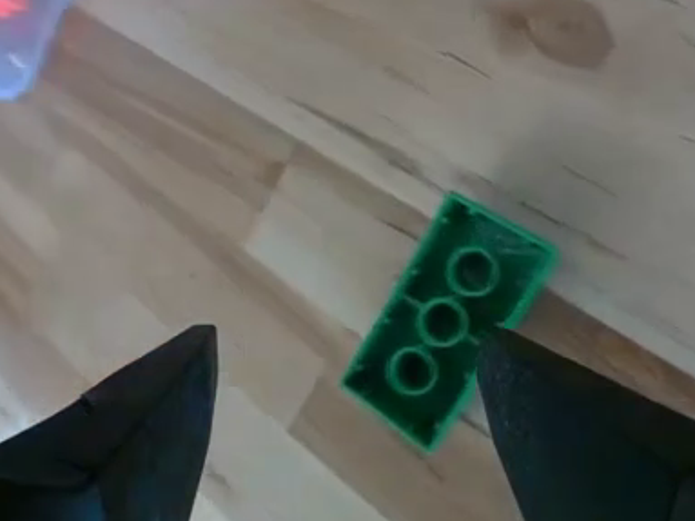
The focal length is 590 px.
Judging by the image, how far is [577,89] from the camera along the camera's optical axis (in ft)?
0.548

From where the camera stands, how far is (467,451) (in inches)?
6.98

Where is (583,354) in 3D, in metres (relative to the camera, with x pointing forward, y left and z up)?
(0.165, -0.064, -0.026)

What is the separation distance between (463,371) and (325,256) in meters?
0.061

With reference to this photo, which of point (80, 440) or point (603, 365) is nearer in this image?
point (80, 440)

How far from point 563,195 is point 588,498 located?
0.106 meters

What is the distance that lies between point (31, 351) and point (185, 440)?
212mm

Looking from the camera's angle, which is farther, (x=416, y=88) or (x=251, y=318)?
(x=251, y=318)

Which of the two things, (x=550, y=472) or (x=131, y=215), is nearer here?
(x=550, y=472)

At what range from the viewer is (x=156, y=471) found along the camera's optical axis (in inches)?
2.72

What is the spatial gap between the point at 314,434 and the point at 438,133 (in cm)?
10.6

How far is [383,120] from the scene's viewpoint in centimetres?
19.0

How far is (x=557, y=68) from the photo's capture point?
16.9cm

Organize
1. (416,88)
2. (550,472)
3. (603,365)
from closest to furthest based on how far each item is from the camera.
(550,472) < (603,365) < (416,88)

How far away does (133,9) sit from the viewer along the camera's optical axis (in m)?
0.234

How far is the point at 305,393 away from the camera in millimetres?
199

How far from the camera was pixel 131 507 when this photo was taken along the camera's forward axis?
0.061 m

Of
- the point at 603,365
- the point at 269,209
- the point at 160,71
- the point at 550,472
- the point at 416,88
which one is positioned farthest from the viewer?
the point at 160,71

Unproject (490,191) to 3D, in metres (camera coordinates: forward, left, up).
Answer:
(0.176, -0.042, 0.020)

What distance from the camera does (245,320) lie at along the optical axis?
0.209 meters

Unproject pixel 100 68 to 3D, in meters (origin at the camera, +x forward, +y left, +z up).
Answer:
(0.241, 0.105, 0.082)

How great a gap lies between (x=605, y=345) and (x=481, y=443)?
0.147 ft

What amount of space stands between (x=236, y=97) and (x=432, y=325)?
112 millimetres
